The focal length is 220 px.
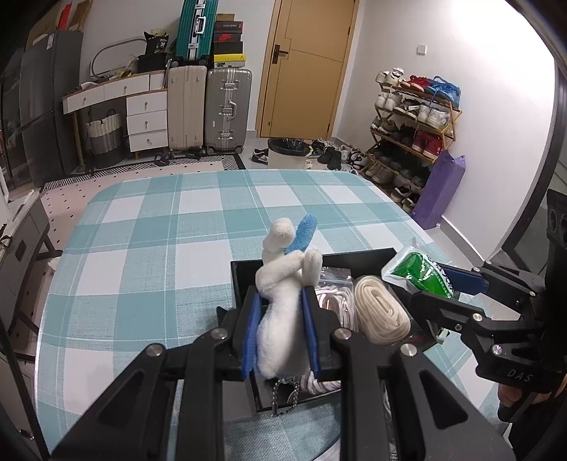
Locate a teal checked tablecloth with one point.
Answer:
[170, 227]

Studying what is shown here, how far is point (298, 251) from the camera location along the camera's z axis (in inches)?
4.67

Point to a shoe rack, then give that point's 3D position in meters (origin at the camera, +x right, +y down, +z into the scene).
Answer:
[414, 120], at (0.886, -0.774, 1.109)

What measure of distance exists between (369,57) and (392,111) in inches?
40.07

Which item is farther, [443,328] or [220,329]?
[443,328]

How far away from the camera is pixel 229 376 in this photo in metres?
0.07

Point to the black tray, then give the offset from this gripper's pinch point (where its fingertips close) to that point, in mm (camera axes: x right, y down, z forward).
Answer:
[361,261], offset (83, -8, 87)

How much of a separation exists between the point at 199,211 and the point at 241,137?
1545 mm

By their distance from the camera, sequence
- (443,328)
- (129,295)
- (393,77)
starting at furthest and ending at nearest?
(393,77) > (129,295) > (443,328)

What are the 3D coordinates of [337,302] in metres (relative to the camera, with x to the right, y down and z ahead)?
(0.048, 0.058, 0.179)

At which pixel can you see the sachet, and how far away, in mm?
(421,273), 133 mm

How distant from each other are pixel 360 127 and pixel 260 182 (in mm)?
2062

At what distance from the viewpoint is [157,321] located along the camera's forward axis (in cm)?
18.8

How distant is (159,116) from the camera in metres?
1.30

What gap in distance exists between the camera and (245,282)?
0.18 metres

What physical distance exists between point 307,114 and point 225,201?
2.25 meters

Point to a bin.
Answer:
[287, 152]

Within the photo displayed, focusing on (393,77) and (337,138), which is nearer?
(393,77)

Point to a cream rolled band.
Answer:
(381, 312)

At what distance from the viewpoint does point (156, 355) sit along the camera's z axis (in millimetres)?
62

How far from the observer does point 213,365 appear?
0.200 ft

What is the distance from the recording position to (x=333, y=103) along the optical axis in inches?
84.48

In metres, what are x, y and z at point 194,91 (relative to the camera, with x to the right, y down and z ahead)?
(-0.657, -1.082, 1.268)
